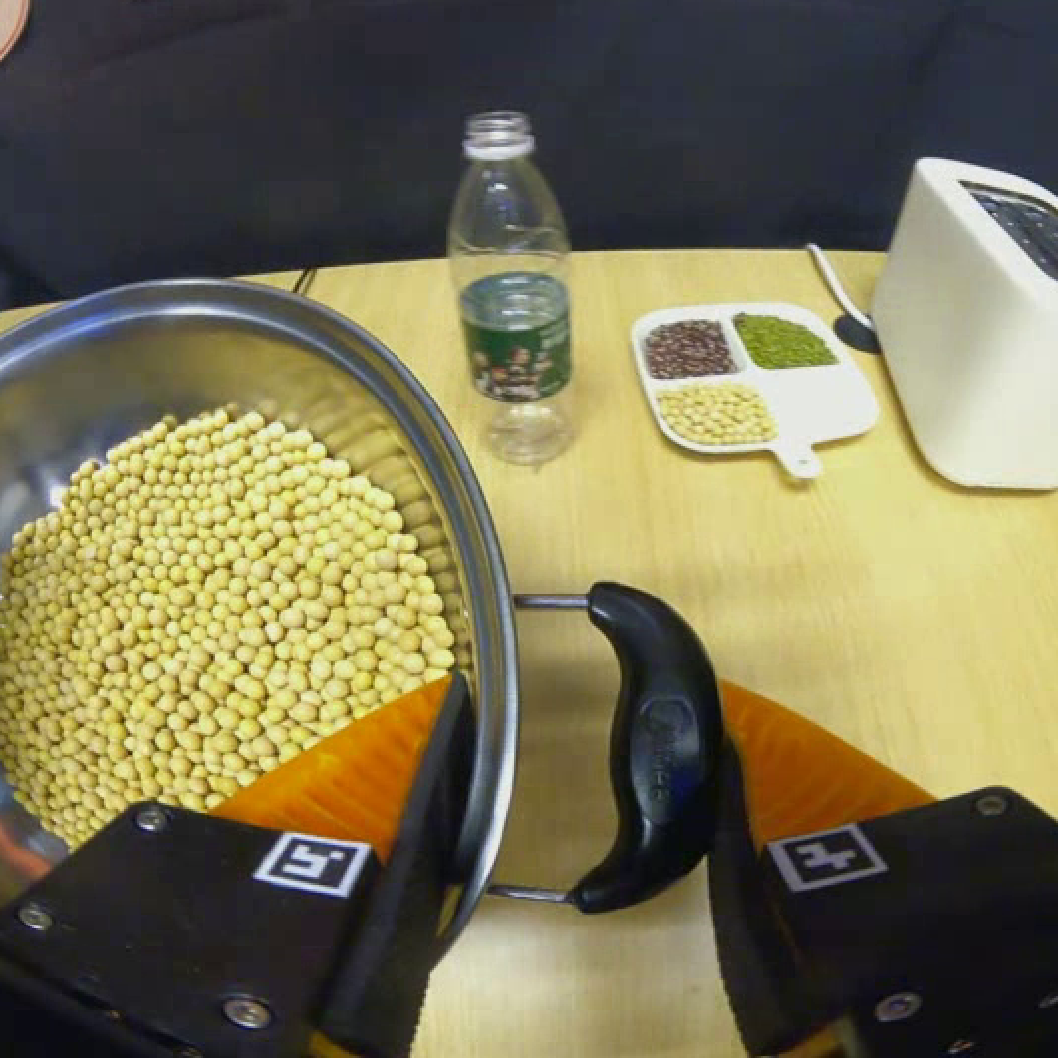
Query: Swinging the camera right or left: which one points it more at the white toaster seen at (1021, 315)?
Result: right
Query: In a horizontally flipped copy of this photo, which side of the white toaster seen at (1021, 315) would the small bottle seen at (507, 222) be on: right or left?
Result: right
